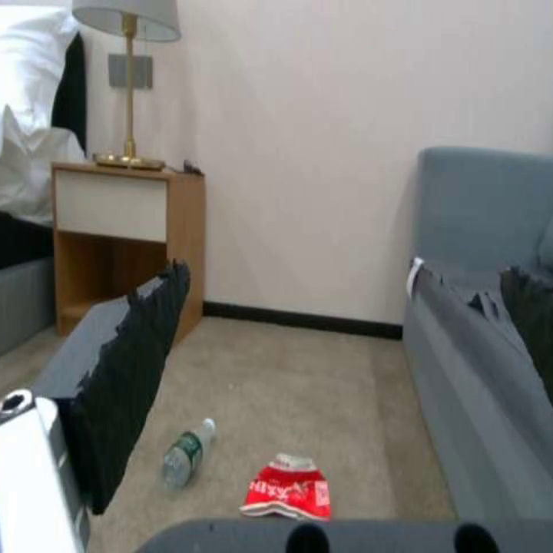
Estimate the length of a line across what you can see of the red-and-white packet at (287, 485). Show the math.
Actual span ≈ 15.4 cm
Edge pixels: (249, 484), (328, 488)
Apparent span = sqrt((328 - 249)^2 + (488 - 484)^2) = 79 px
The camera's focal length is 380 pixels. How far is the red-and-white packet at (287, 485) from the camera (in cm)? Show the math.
Distance from the camera = focal length * actual span / apparent span = 380 * 15.4 / 79 = 74.1 cm
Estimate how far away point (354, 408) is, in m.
1.061
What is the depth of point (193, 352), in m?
1.268
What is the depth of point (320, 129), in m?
1.454
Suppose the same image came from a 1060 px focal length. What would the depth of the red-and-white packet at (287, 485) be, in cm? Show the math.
Distance from the camera = focal length * actual span / apparent span = 1060 * 15.4 / 79 = 206.6 cm
